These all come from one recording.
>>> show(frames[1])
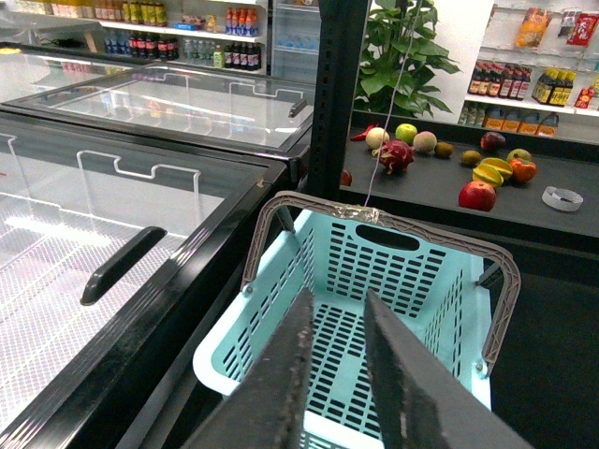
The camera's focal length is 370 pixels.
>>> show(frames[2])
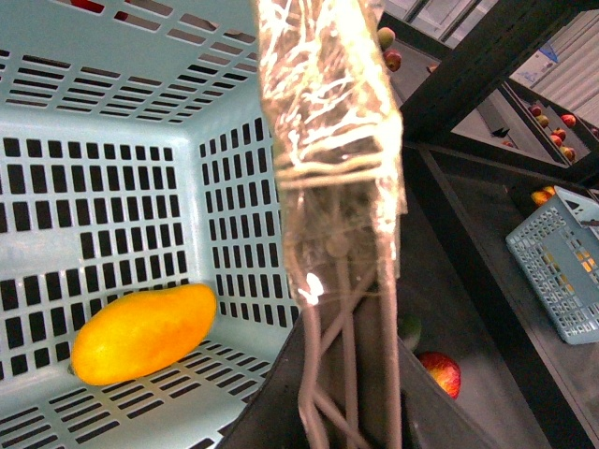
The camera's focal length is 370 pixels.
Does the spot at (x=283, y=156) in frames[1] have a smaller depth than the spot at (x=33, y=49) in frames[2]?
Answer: No.
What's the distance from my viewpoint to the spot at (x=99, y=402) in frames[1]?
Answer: Approximately 14.3 inches.
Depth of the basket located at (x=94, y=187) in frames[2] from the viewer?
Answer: Approximately 11.6 inches.
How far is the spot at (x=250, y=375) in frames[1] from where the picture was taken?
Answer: Approximately 2.6 inches.
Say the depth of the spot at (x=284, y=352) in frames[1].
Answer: Approximately 2.9 inches.
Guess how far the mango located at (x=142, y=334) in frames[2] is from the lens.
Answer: Approximately 10.2 inches.
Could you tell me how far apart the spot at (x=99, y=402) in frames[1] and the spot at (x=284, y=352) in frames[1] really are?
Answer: Approximately 14.9 inches.
